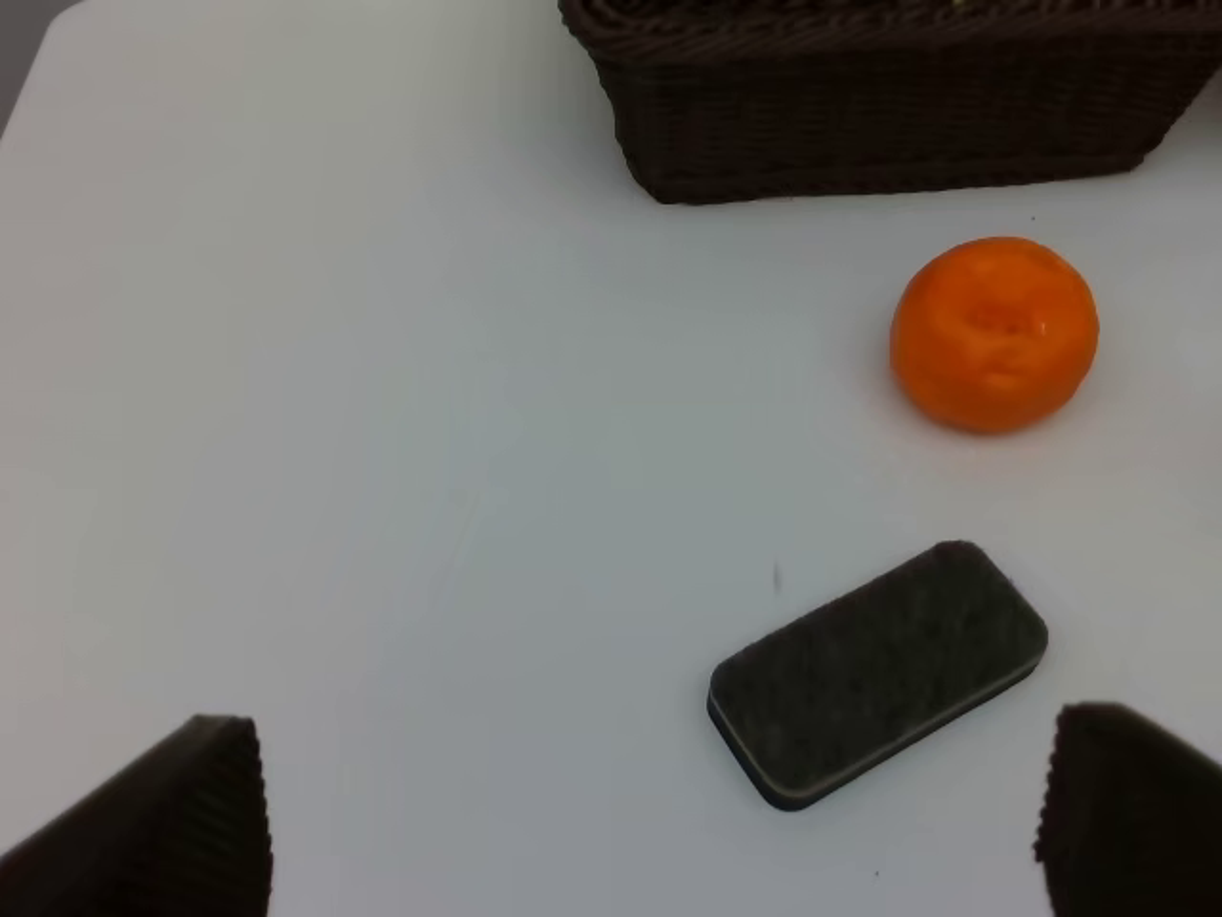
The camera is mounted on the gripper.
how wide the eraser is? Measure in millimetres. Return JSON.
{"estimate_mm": 52}
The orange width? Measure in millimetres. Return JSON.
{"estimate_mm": 74}
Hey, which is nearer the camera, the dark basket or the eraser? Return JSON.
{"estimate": "eraser"}
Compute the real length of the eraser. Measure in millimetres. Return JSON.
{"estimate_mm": 114}
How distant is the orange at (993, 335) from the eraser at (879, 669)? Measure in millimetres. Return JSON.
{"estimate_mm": 131}
